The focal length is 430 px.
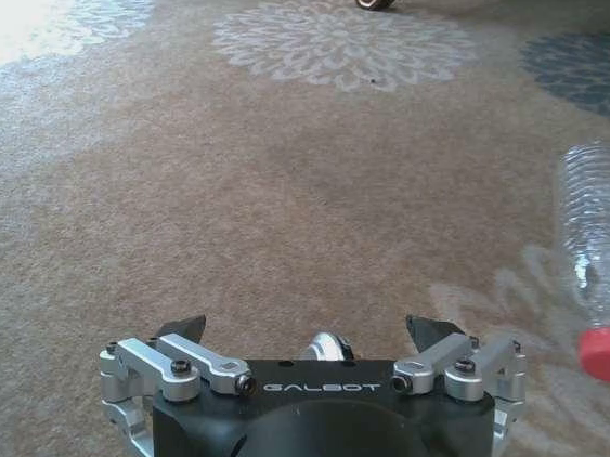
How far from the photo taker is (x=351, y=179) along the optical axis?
1.410 ft

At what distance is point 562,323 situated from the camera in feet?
1.026

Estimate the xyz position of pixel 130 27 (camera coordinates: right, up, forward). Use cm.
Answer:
(-31.0, 35.8, 73.4)

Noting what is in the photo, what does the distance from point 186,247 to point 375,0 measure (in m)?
0.688

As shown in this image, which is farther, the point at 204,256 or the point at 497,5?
the point at 497,5

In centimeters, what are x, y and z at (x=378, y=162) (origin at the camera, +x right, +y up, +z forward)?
(7.7, 6.9, 45.2)

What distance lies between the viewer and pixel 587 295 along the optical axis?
285mm

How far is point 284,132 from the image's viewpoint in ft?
1.608

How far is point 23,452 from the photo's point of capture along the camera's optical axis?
232 millimetres

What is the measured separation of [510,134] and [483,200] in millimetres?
140

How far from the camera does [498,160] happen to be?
461mm

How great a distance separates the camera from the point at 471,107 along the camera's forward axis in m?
0.545

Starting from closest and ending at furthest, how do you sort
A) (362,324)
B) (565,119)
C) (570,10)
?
(362,324) < (565,119) < (570,10)

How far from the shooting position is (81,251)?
344 mm

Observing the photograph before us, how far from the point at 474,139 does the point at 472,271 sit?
207 mm

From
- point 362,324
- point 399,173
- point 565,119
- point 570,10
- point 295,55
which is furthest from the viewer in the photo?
point 570,10

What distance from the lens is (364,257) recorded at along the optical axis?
353 millimetres

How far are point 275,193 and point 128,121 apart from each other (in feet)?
0.738

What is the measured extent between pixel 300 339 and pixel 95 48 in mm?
619

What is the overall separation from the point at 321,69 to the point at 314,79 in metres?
0.035

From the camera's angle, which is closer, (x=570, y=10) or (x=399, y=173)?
(x=399, y=173)

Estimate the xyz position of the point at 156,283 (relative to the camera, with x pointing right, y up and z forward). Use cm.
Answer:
(-11.5, -4.3, 32.4)

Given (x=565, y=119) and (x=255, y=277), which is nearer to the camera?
(x=255, y=277)
